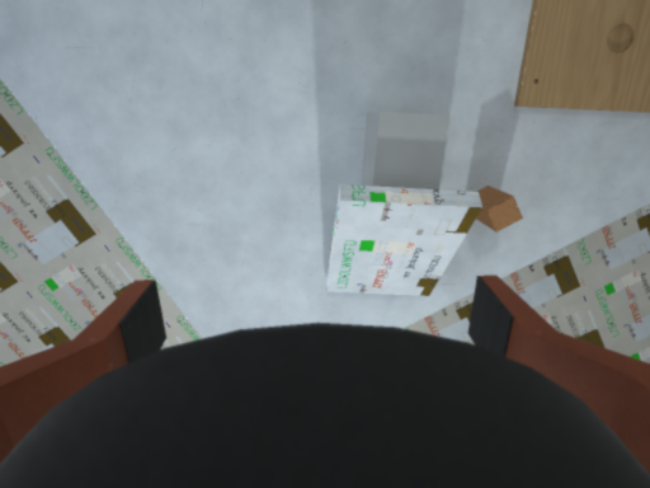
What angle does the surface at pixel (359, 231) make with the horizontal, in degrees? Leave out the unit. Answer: 37
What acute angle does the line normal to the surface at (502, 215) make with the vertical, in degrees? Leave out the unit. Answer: 0
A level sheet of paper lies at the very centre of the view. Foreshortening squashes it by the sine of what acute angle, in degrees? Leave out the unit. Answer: 72
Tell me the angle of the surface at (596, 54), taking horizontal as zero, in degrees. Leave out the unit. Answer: 0
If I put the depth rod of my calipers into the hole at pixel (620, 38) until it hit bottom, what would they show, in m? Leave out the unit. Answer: 0.006
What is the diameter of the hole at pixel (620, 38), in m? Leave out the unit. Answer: 0.028
